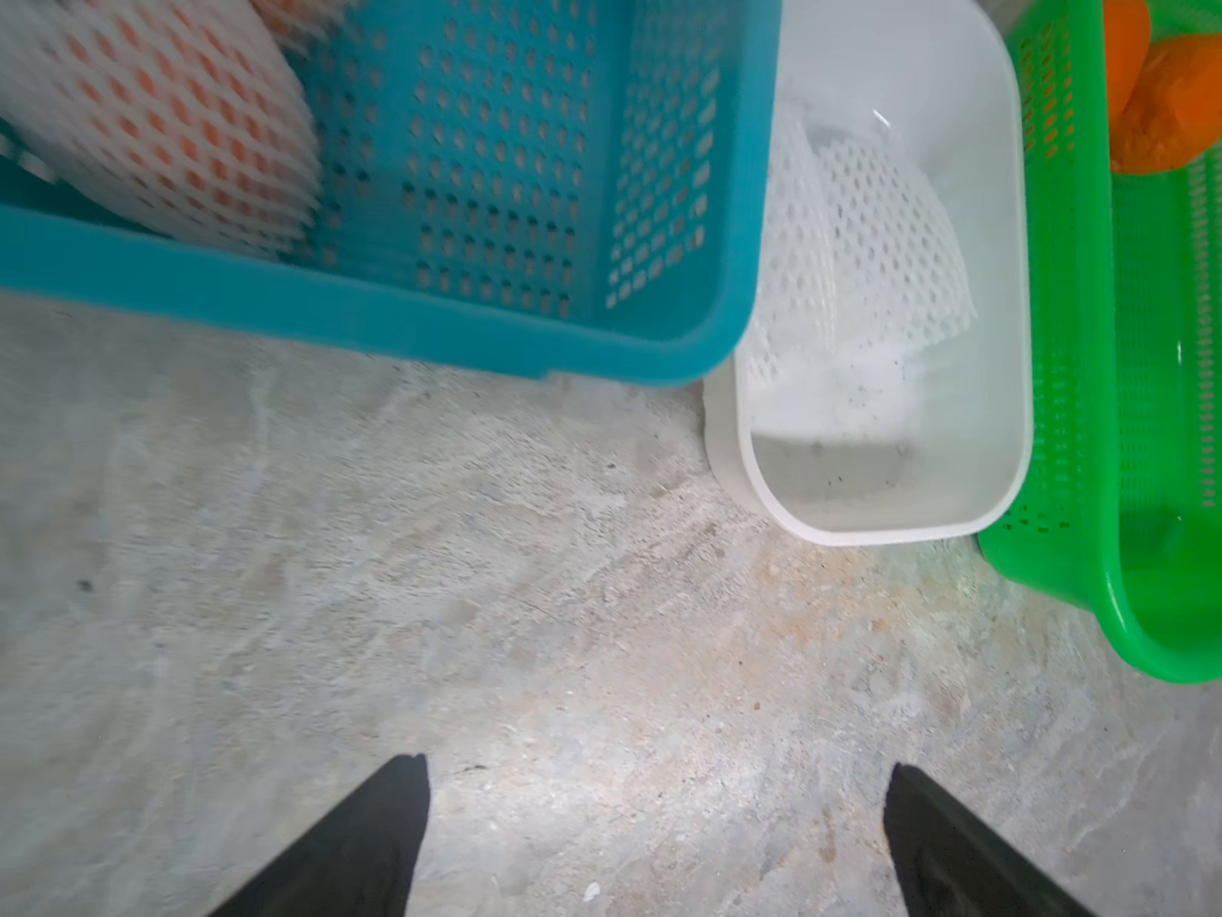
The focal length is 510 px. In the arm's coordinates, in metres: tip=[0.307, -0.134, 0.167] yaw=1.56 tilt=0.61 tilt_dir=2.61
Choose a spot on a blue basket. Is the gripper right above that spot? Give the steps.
Blue basket: at (442, 316)
Where the gripper would land: (556, 614)
Error right in the image ≈ -0.043 m
Error up in the image ≈ 0.092 m
Image right, in the arm's axes = (cos(yaw), sin(yaw)) = (cos(1.56), sin(1.56)) = (0.011, 1.000)
Image up, in the arm's axes = (-sin(yaw), cos(yaw)) = (-1.000, 0.011)
Move = error right * image right + error up * image up = -0.043 * (0.011, 1.000) + 0.092 * (-1.000, 0.011) = (-0.092, -0.042) m
Target = tip + move = (0.307, -0.134) + (-0.092, -0.042) = (0.215, -0.176) m
Length of the move = sqrt((-0.092)^2 + (-0.042)^2) = 0.101 m
Lined up (within 0.02 m)? 0.101 >= 0.02, so no
